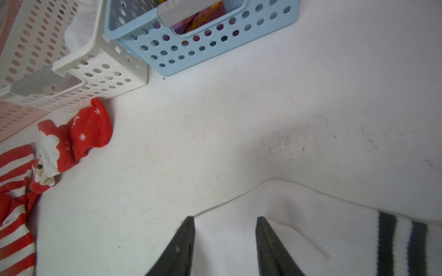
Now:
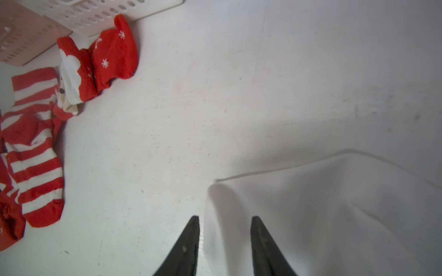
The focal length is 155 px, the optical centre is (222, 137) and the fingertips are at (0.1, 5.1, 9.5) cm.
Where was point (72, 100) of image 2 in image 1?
[50, 173]
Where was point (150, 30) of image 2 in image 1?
[121, 105]
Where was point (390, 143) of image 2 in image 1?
[292, 169]
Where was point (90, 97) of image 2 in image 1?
[67, 167]
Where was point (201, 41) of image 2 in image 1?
[162, 111]
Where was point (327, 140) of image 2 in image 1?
[256, 173]
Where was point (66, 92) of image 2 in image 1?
[44, 167]
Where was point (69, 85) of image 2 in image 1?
[47, 160]
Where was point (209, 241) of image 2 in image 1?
out of view
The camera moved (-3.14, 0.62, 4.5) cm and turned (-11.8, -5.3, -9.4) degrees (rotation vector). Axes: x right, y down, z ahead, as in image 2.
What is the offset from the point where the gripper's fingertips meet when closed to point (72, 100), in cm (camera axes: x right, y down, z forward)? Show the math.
Same point in image 1: (50, 173)
Lens distortion: small, but non-square pixels can throw off triangulation
Depth: about 20.7 cm
Right of the camera: about -20.0 cm
Down from the camera: about -4.5 cm
Offset = (right, down, depth) - fingertips = (-20.0, -4.5, 20.7) - (0.1, 5.1, 9.5) = (-20.1, -9.6, 11.2) cm
Between the fingers? no
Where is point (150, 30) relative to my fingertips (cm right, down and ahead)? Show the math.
Same point in image 1: (121, 105)
Lens distortion: small, but non-square pixels can throw off triangulation
Depth: about 19.8 cm
Right of the camera: about -9.2 cm
Down from the camera: about -12.8 cm
Offset = (right, down, depth) - fingertips = (-9.2, -12.8, 19.8) - (0.1, 5.1, 9.5) = (-9.3, -17.9, 10.3) cm
Between the fingers? no
